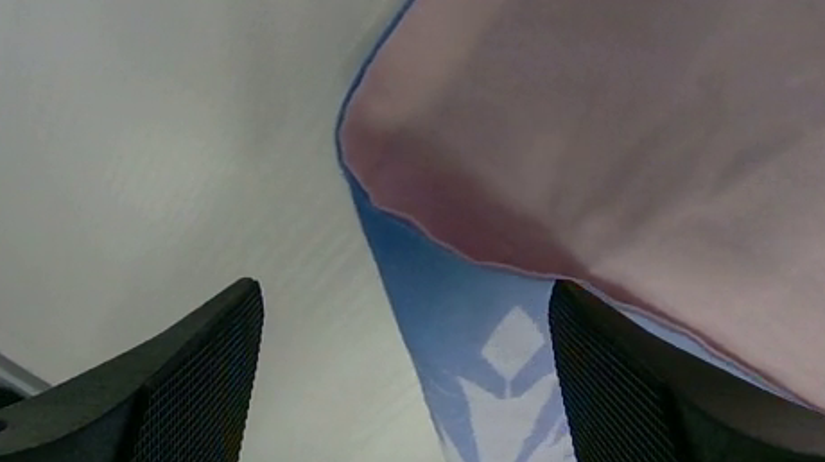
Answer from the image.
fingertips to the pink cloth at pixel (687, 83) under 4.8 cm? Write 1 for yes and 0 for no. 0
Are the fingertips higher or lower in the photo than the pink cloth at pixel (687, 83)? lower
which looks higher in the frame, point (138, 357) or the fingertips the fingertips
